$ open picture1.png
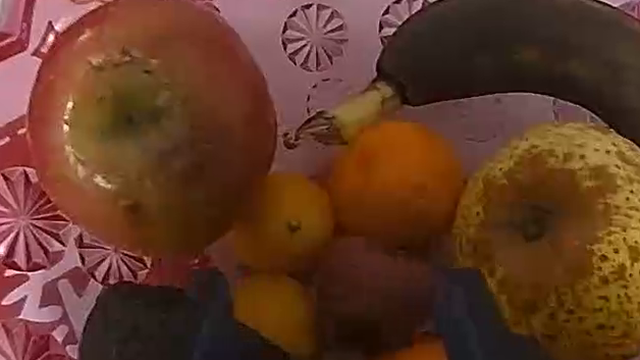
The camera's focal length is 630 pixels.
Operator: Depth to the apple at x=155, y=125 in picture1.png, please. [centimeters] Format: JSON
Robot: {"value_cm": 13.5}
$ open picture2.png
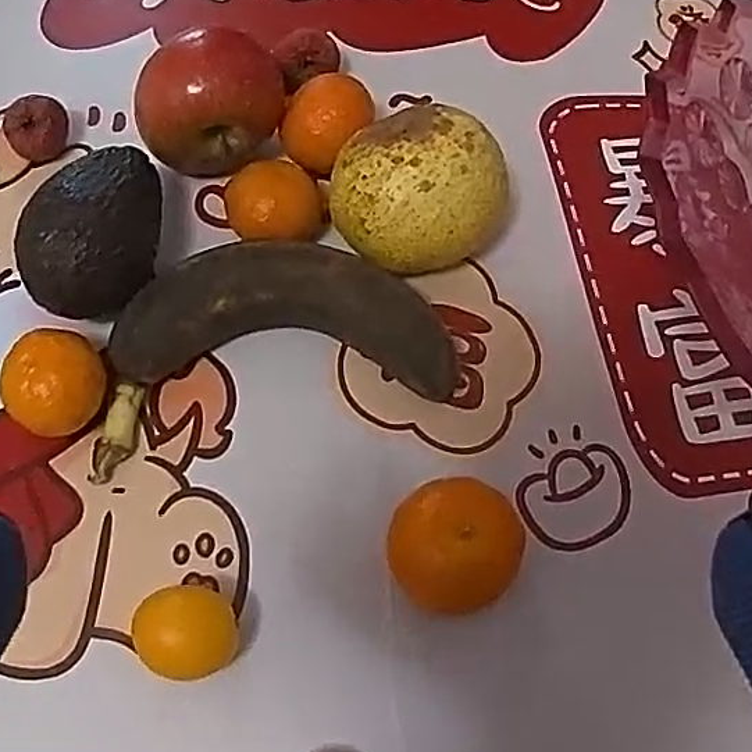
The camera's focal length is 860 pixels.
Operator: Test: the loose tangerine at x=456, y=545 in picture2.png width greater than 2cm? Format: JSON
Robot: {"value": true}
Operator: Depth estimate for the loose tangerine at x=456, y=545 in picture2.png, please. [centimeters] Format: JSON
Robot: {"value_cm": 25.9}
